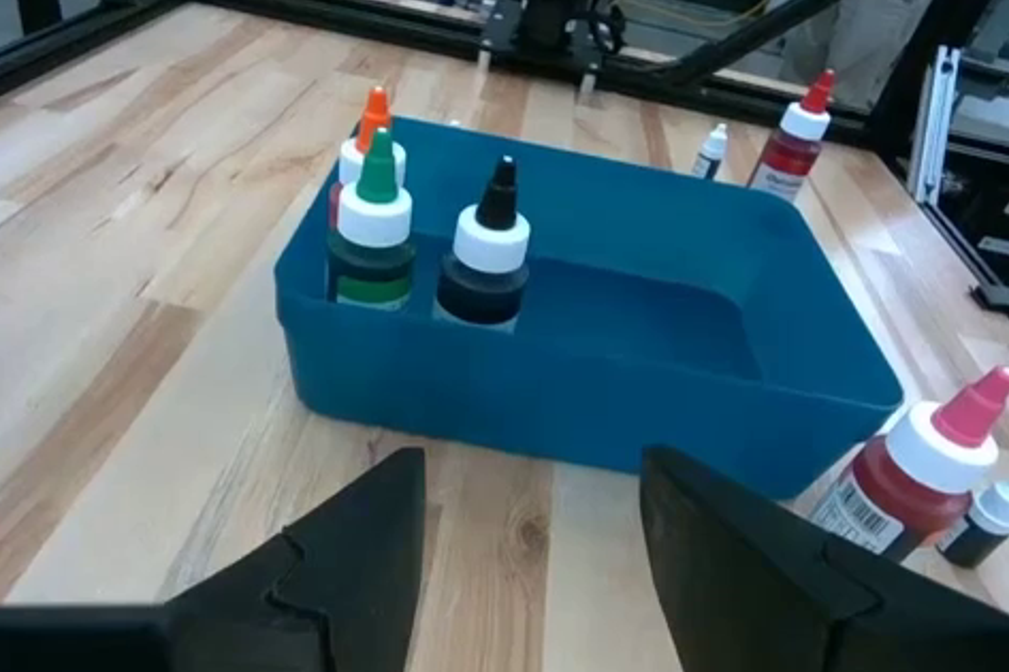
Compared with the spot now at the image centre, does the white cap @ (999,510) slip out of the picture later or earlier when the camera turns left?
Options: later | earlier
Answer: earlier
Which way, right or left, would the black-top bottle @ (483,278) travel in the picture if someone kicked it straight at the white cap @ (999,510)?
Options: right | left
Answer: right
